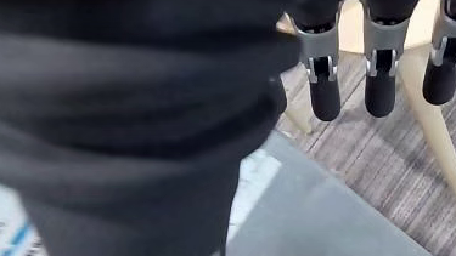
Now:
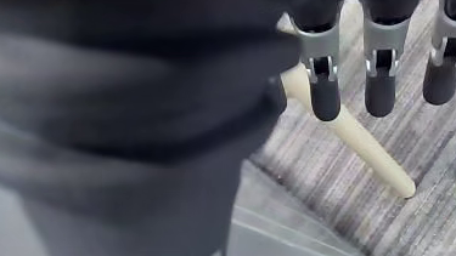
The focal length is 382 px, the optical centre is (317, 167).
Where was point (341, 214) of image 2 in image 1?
[410, 230]
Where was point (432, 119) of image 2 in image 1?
out of view
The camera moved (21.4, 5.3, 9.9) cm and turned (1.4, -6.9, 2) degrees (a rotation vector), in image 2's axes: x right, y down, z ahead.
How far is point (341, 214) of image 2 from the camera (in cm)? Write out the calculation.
In image 1: (410, 230)
Lens distortion: small
With the camera's turn undone = (410, 230) rotated by (-1.4, 6.9, -2) degrees = (463, 238)
Parallax in x = 463 - 341 = 122 px
Pixels from centre = 463 - 317 = 146 px
Depth = (focal length * move right - pixels from centre * move ahead) / parallax = (382 * 21.4 - 146 * 9.9) / 122 = (8174.8 - 1445.4) / 122 = 6729.4 / 122 = 55.2 cm
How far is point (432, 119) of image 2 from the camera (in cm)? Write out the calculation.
In image 1: out of view, so can't triangulate
Estimated depth: about 52.7 cm
